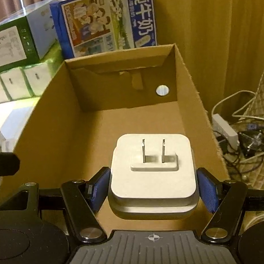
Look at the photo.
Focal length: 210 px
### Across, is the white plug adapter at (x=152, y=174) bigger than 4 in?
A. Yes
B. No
B

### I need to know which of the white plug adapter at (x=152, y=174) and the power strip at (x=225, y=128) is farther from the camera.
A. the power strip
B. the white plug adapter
A

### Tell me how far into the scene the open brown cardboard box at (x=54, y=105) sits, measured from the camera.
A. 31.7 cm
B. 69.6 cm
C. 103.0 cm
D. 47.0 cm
A

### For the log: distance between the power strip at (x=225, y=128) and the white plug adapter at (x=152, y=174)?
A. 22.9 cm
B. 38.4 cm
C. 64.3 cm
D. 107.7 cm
C

